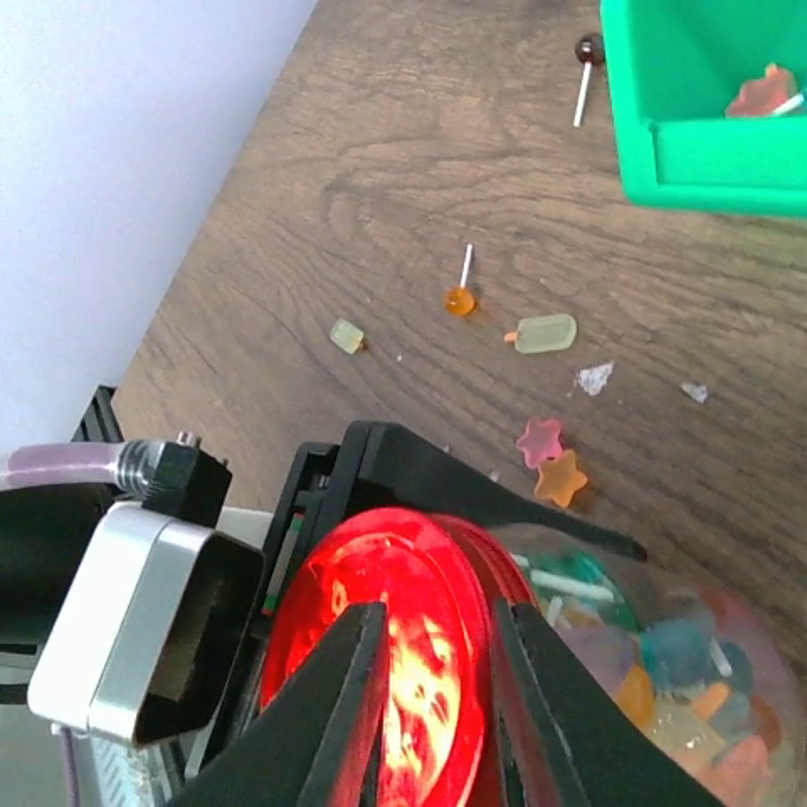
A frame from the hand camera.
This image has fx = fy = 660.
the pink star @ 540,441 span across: 0.017 m.
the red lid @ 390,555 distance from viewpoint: 0.115 m.
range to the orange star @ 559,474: 0.252 m.
